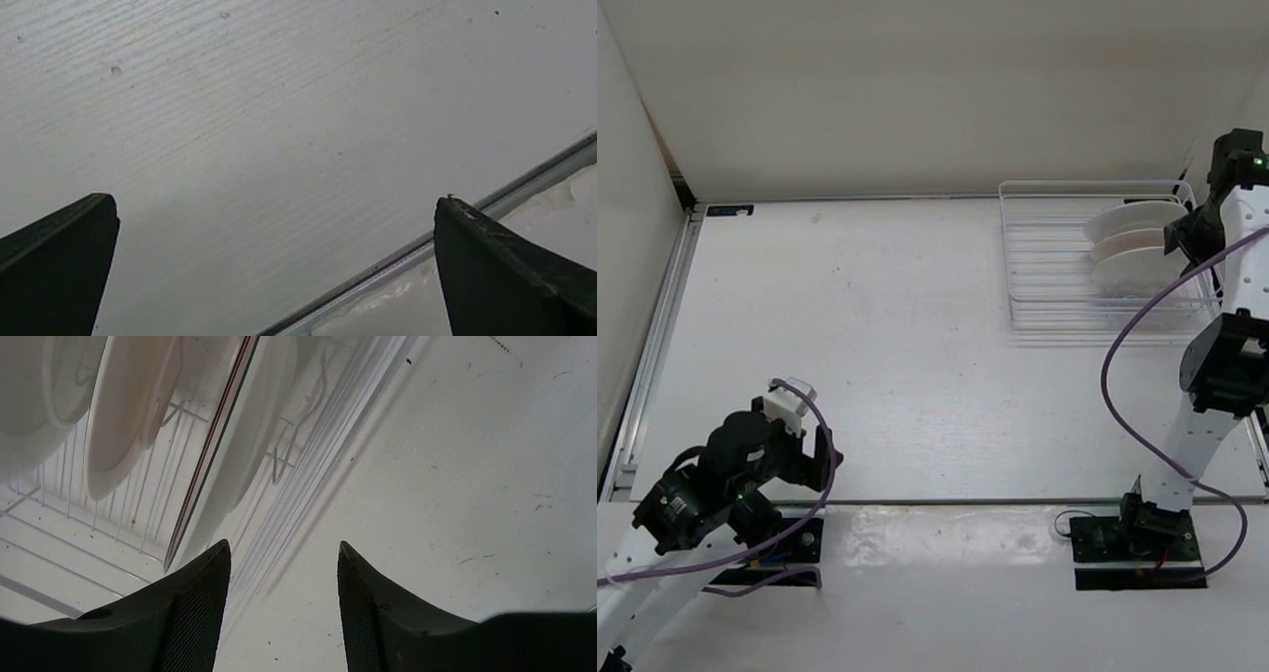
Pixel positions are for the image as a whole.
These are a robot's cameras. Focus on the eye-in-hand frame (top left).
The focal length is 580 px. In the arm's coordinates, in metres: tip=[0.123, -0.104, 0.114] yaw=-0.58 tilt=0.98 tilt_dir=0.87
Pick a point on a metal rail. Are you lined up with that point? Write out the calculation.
Metal rail: at (521, 184)
Going straight down, the gripper lands at: (237, 203)
Gap right in the image ≈ 0.137 m
Gap up in the image ≈ 0.008 m
Image right, in the arm's axes = (cos(yaw), sin(yaw)) = (cos(-0.58), sin(-0.58)) = (0.836, -0.548)
Image up, in the arm's axes = (-sin(yaw), cos(yaw)) = (0.548, 0.836)
Move = gap right × image right + gap up × image up = 0.137 × (0.836, -0.548) + 0.008 × (0.548, 0.836) = (0.119, -0.068) m
New position = tip + move = (0.123, -0.104) + (0.119, -0.068) = (0.242, -0.172) m
Length of the move = √(0.119² + (-0.068)²) = 0.137 m
Lined up (within 0.02 m)? 0.137 ≥ 0.02, so no
